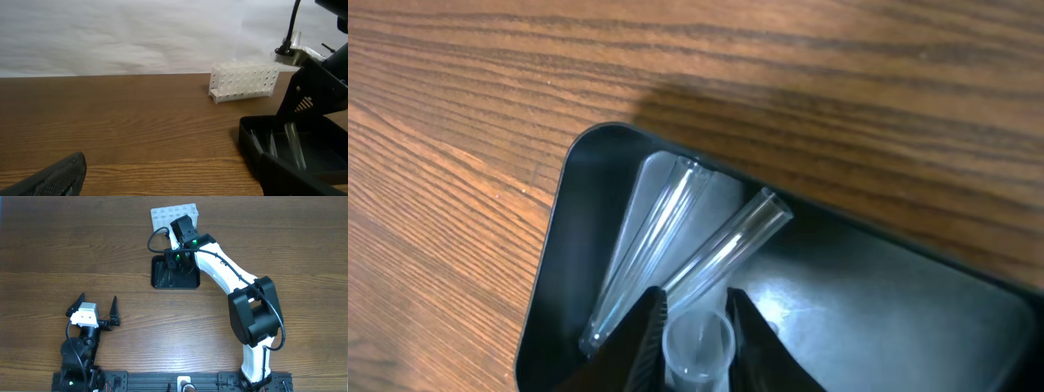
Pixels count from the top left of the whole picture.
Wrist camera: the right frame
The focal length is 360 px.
How far forward, along the gripper's axis, is the tray located at (566,207) from the tips of the jaws? 0.049 m
Relative to the gripper, is the tray located at (566,207) on the left? Answer yes or no. Yes
